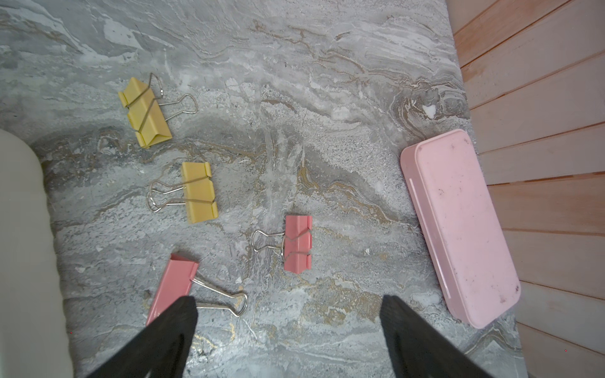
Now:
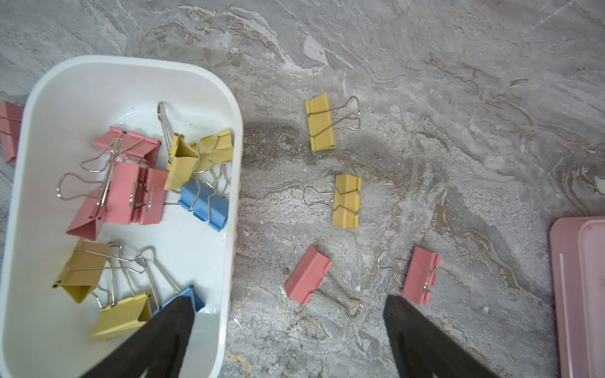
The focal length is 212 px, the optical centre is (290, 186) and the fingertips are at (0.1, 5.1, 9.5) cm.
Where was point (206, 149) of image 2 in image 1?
out of view
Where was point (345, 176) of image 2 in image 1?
[182, 166]
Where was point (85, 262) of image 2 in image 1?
out of view
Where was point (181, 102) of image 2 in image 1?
out of view
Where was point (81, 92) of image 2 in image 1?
out of view
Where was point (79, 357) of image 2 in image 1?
out of view
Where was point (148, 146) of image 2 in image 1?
out of view
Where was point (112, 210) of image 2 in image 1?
out of view
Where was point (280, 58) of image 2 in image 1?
[75, 49]
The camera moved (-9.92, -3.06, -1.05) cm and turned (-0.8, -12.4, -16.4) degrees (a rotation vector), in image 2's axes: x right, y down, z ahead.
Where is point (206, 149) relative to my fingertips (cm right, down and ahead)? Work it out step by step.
Match in image 1: out of view, so can't triangulate
Depth ~ 21.3 cm
Right of the camera ~ -8.4 cm
Down from the camera ~ -3.5 cm
From the fingertips = (right, down, depth) - fingertips = (-8.4, -3.5, 21.3) - (0.1, 5.1, 9.5) = (-8.5, -8.6, 11.8) cm
Between the fingers? no
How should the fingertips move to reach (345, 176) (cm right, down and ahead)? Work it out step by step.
Match in image 1: (182, 166)
Lens distortion: small
Corrected for the turn = (182, 166) rotated by (0.8, 12.4, 16.4) degrees = (243, 143)
Parallax in x = 243 - 345 = -102 px
Pixels from centre = 243 - 290 = -47 px
Depth = (focal length * move right - pixels from centre * move ahead) / parallax = (212 * (-9.92) - (-47) * (-1.05)) / (-102) = (-2103.04 - 49.35) / (-102) = -2152.39 / (-102) = 21.1 cm
Right of the camera = (x - centre x) * depth / focal length = (345 - 290) * 21.1 / 212 = 5.5 cm
Down from the camera = (y - centre y) * depth / focal length = (176 - 186) * 21.1 / 212 = -1.0 cm
From the fingertips = (right, down, depth) - fingertips = (5.5, -1.0, 21.1) - (0.1, 5.1, 9.5) = (5.4, -6.1, 11.6) cm
Between the fingers? no
